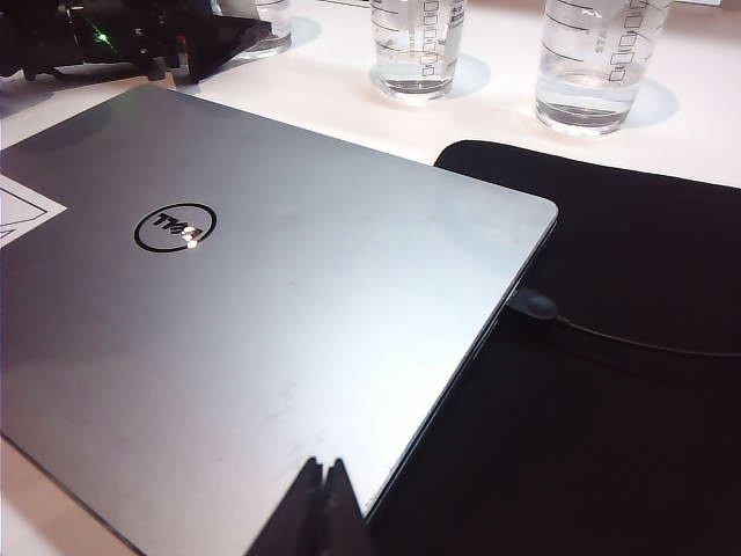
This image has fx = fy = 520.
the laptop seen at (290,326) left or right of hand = left
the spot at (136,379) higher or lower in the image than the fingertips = higher
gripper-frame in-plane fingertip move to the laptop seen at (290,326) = 0.029 m to the left, 0.049 m down
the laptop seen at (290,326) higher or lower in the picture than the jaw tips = higher
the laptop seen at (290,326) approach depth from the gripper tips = 0.111 m
